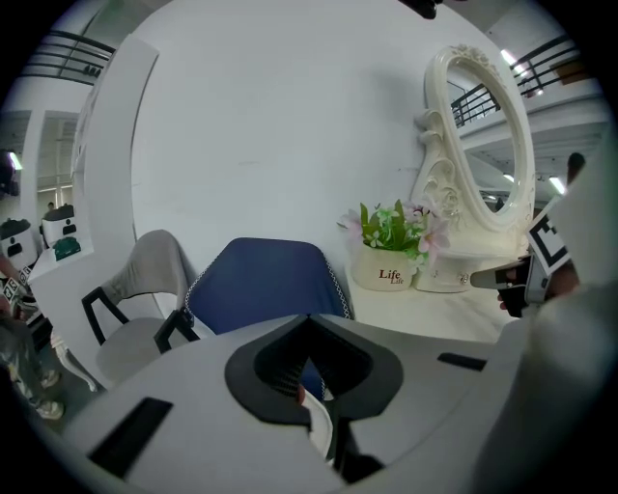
please estimate depth for pixel (x=188, y=218)
42.4 centimeters

Tell me the distance between pixel (x=366, y=264) and pixel (x=297, y=198).
23.4 centimeters

Point to the blue padded chair, then give the depth in cm.
(x=266, y=281), 34.9 centimeters

